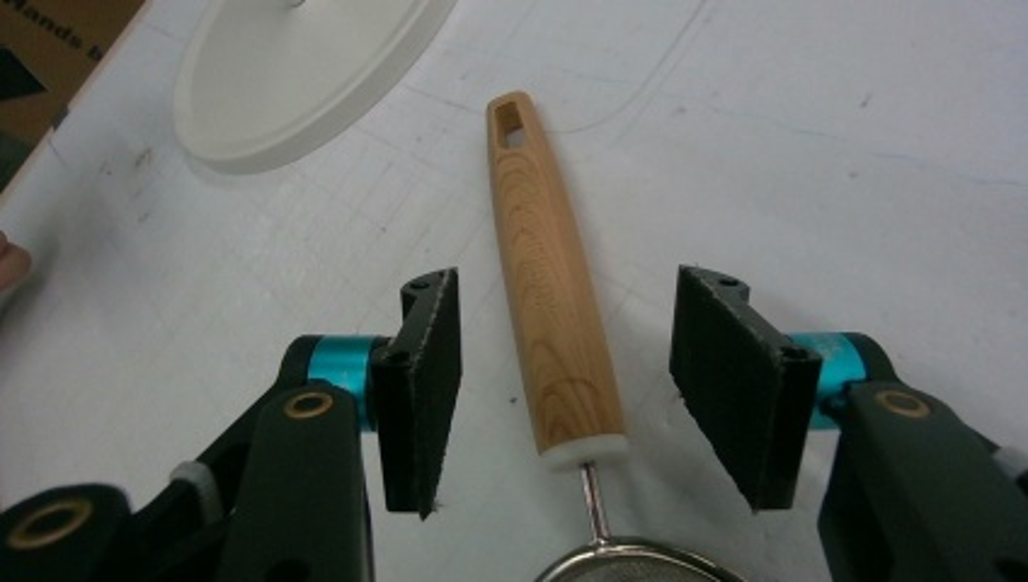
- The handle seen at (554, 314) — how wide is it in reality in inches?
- 0.9in
